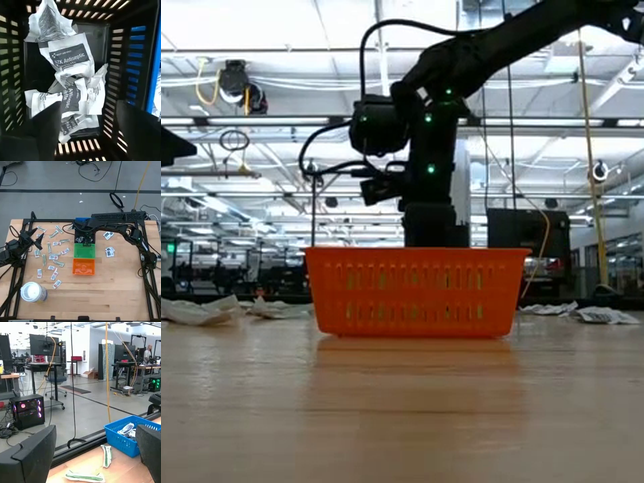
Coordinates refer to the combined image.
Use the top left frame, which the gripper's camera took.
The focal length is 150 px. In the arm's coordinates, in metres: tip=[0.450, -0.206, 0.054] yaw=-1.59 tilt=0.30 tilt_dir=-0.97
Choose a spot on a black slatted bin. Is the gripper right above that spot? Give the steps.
Black slatted bin: pixel (7, 67)
Going straight down, the gripper lands at: (81, 97)
Gap right in the picture: about -0.058 m
Gap up in the picture: about 0.029 m
Picture right, in the arm's axes = (cos(yaw), sin(yaw)) = (cos(-1.59), sin(-1.59)) = (-0.019, -1.000)
Picture up, in the arm's axes = (-sin(yaw), cos(yaw)) = (1.000, -0.019)
Move = gap right * picture right + gap up * picture up = -0.058 * (-0.019, -1.000) + 0.029 * (1.000, -0.019) = (0.030, 0.057) m
New position = tip + move = (0.450, -0.206) + (0.030, 0.057) = (0.480, -0.149) m
Distance to move = sqrt(0.030^2 + 0.057^2) = 0.064 m
Lined up (within 0.02 m)? 0.064 >= 0.02, so no
